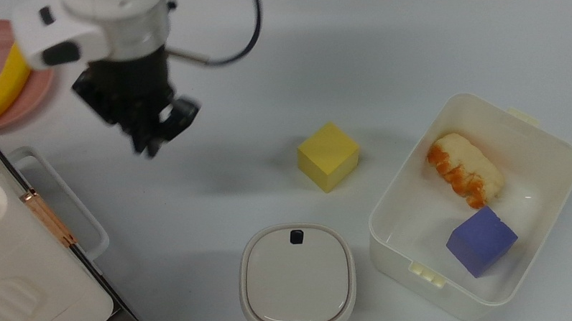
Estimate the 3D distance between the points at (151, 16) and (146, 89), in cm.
8.8
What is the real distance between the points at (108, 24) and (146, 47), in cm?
4.2
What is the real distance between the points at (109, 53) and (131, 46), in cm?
2.0
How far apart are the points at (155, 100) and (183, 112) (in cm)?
3.0
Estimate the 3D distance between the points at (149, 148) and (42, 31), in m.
0.20
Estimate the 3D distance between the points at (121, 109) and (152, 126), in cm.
3.7
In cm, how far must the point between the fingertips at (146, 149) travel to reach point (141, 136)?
1.9
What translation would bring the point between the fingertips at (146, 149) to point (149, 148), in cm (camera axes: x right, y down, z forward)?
1.0, 0.1, -2.2
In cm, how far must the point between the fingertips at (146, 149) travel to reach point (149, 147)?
2.7
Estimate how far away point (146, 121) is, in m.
0.66
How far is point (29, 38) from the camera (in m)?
0.52
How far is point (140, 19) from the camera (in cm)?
52.6
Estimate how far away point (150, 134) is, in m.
0.68
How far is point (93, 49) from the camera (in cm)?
53.6
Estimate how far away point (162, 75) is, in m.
0.61
